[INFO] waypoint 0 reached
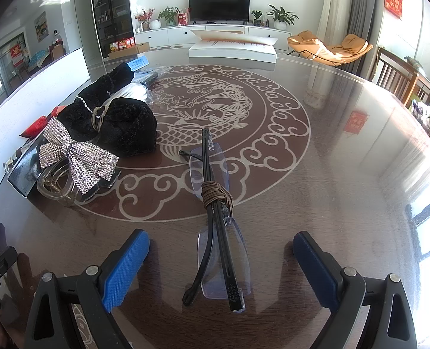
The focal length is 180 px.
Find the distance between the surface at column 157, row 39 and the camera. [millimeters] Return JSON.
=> {"estimate_mm": 2202}
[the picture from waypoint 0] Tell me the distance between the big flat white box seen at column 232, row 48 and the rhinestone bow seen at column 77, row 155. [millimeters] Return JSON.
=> {"estimate_mm": 389}
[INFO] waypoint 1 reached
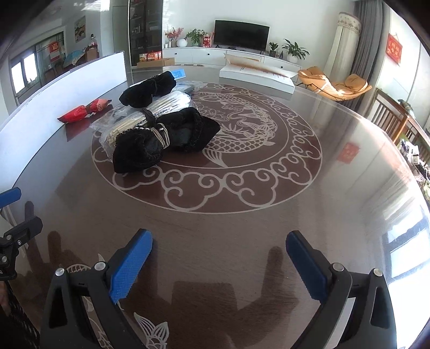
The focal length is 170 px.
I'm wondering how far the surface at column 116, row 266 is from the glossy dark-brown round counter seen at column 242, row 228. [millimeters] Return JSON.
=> {"estimate_mm": 95}
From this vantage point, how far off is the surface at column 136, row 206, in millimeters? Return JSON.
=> {"estimate_mm": 132}
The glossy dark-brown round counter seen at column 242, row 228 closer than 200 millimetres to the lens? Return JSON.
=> {"estimate": true}
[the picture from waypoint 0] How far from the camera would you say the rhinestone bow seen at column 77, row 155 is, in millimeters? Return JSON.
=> {"estimate_mm": 110}
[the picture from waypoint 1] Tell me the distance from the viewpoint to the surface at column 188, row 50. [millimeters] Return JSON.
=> {"estimate_mm": 2111}
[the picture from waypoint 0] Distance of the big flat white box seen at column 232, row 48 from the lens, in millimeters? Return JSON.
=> {"estimate_mm": 348}
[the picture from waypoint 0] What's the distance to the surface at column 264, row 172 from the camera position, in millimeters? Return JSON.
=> {"estimate_mm": 151}
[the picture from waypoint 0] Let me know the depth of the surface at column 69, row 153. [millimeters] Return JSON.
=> {"estimate_mm": 106}
